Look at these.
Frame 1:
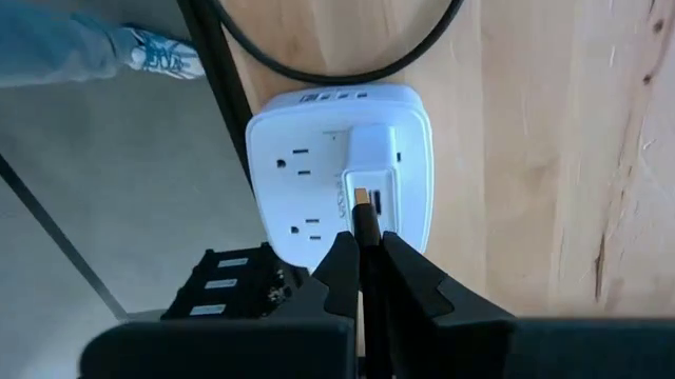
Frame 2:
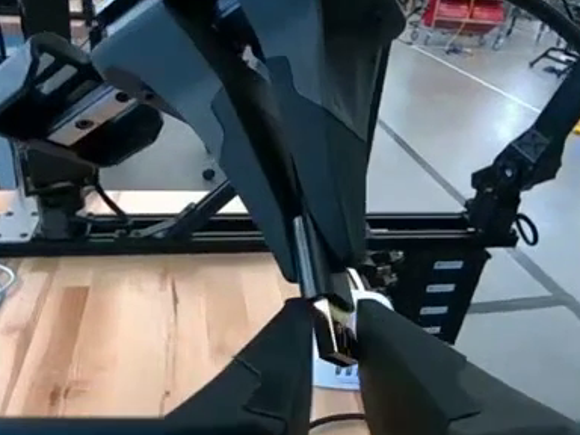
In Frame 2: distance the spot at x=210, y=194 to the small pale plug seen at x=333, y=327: 524 millimetres
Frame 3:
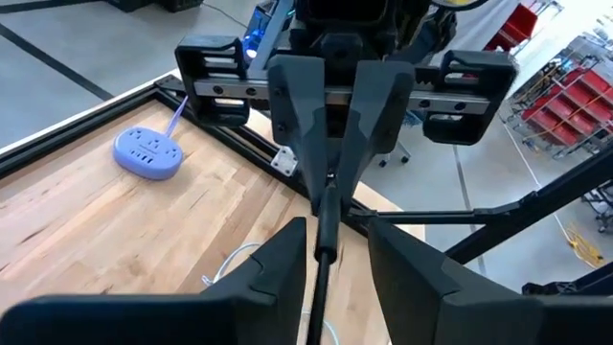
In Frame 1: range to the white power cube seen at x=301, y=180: 194 millimetres
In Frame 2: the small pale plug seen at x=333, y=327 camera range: 103 millimetres
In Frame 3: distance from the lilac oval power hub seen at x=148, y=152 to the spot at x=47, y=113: 1422 millimetres
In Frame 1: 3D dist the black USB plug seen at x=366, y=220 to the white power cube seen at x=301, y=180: 95 millimetres
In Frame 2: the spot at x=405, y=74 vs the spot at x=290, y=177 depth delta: 4766 millimetres
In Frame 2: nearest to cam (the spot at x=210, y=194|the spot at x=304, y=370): the spot at x=304, y=370
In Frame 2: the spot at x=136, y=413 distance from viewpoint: 421 millimetres
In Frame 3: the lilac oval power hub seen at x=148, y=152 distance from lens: 518 millimetres
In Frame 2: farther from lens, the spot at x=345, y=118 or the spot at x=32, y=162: the spot at x=32, y=162
